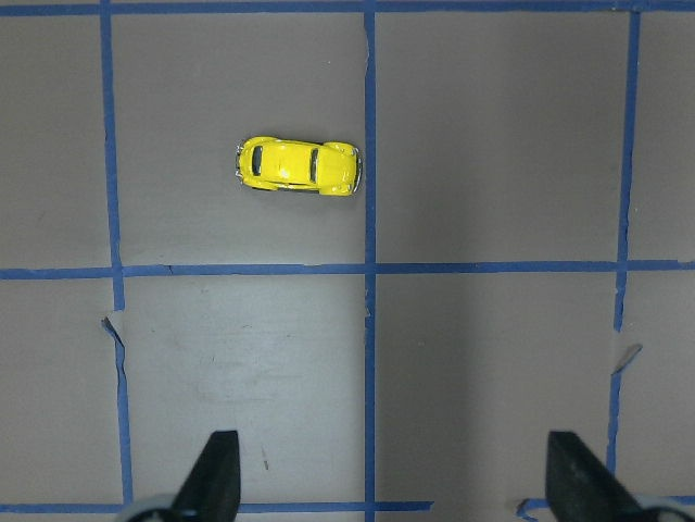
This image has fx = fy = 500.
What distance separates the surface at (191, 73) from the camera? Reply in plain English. The distance between the lens and the surface at (191, 73) is 46.6 cm.
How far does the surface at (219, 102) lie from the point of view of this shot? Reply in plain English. The picture puts the surface at (219, 102) at a depth of 46.9 cm.
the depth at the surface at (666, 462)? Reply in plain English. From the viewpoint of this photo, the surface at (666, 462) is 50.5 cm away.
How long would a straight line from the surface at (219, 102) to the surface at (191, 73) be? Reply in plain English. The distance of the surface at (219, 102) from the surface at (191, 73) is about 3.7 cm.
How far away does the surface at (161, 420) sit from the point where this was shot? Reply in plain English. From where the picture was taken, the surface at (161, 420) is about 49.7 cm away.
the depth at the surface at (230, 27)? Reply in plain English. The picture puts the surface at (230, 27) at a depth of 46.2 cm.
